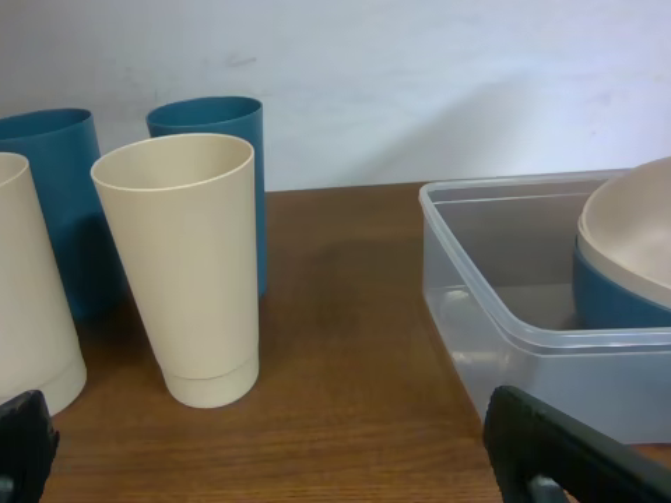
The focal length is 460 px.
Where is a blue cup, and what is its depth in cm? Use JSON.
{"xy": [51, 134], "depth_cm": 32.5}
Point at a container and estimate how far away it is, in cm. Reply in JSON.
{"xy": [631, 379], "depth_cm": 22.5}
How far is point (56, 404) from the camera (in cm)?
31.3
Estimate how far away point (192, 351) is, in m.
0.279
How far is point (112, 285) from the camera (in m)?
0.406
